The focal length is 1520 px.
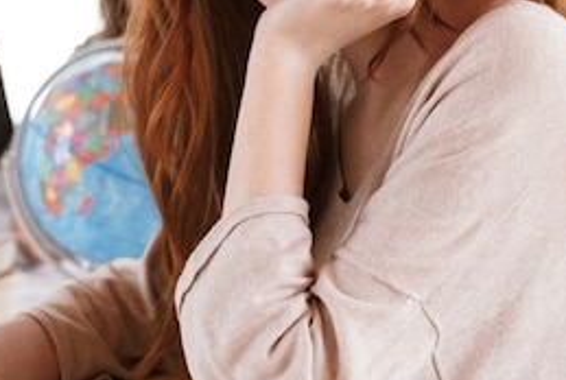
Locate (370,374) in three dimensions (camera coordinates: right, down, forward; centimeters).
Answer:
(6, 12, 100)

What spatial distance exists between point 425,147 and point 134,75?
15.1 inches

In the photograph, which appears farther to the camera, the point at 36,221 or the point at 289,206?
the point at 36,221

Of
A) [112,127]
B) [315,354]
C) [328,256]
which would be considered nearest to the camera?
[315,354]

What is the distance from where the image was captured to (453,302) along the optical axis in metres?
1.03

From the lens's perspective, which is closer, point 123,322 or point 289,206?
point 289,206

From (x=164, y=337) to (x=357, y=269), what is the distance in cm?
32

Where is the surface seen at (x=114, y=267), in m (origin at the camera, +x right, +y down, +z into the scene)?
(-0.16, 0.07, 1.42)

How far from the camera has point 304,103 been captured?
1.12 metres

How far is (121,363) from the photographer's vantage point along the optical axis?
1.33m

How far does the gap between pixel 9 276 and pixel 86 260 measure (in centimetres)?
9

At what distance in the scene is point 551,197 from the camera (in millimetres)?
1066

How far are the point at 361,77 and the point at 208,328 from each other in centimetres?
36

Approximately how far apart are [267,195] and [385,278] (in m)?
0.11

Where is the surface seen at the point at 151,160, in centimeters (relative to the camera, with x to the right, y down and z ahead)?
(-12, -3, 134)

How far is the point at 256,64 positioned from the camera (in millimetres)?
1122

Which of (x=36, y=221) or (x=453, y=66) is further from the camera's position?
(x=36, y=221)

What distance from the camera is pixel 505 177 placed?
3.43 feet

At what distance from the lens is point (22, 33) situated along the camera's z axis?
3.20 metres

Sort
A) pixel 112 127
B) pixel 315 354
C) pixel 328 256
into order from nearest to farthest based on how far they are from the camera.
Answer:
pixel 315 354 < pixel 328 256 < pixel 112 127

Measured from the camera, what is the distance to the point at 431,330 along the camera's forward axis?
3.34ft

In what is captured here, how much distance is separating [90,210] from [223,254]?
660 mm

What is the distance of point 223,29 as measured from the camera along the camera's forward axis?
1369 mm
